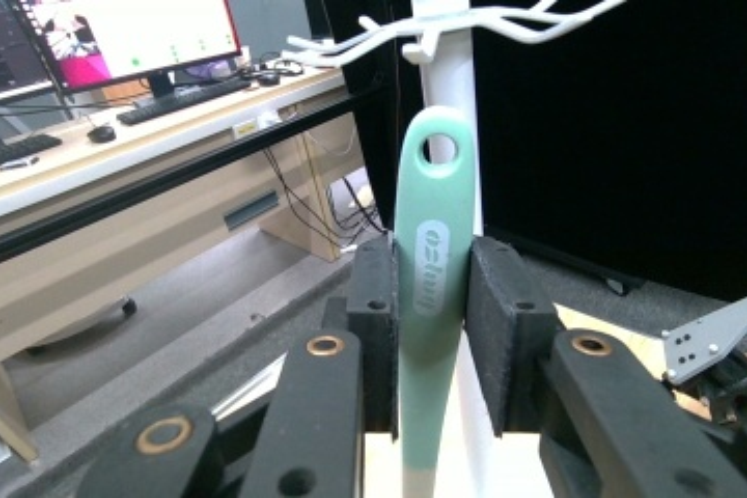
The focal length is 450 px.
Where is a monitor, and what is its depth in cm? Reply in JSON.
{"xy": [113, 42], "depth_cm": 141.4}
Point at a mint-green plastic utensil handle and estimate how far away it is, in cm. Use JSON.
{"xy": [436, 185], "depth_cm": 9.4}
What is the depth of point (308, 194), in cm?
176.9
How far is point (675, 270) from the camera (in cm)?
124.5
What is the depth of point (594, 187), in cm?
127.2
